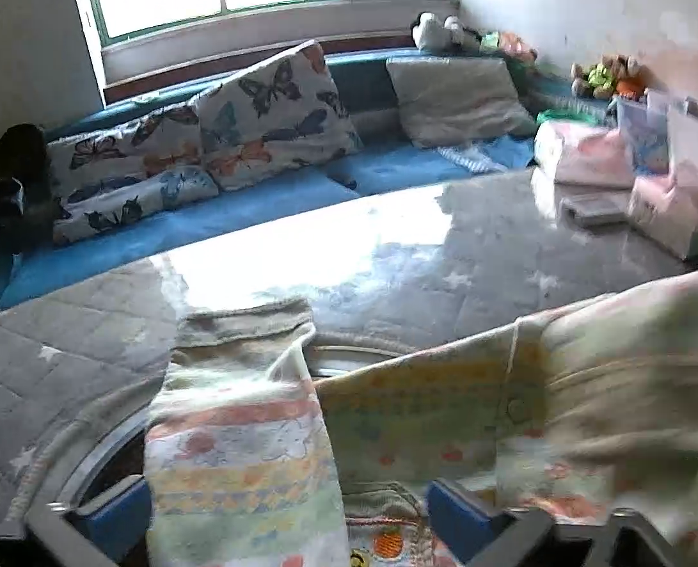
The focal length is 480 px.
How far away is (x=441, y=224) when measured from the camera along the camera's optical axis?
0.455m

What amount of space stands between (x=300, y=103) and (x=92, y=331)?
156.3 cm

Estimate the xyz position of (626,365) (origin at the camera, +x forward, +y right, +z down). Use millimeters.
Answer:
(204, 138, 34)

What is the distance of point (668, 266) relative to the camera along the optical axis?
14.62 inches

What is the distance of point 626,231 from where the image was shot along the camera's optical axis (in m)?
0.429

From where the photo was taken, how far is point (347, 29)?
96.20 inches

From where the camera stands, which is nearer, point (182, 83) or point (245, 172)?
point (245, 172)

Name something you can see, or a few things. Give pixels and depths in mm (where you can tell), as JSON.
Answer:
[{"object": "blue sofa", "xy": [187, 231], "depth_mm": 1323}, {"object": "round recessed ring", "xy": [65, 448]}, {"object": "cuff", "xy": [247, 324], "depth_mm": 339}, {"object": "garment", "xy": [247, 480], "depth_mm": 188}]

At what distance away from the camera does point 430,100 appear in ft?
6.239

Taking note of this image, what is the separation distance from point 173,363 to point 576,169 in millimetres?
503

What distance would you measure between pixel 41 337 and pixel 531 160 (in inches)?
62.25

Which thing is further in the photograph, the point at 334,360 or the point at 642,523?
the point at 334,360

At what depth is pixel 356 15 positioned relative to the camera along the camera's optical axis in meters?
2.435

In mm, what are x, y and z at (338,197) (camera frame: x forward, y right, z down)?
(1417, -29, -259)

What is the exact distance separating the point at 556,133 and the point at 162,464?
569 mm

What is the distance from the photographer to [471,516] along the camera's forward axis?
0.105 metres

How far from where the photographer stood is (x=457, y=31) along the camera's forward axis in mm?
1996

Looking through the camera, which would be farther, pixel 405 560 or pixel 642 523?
pixel 405 560
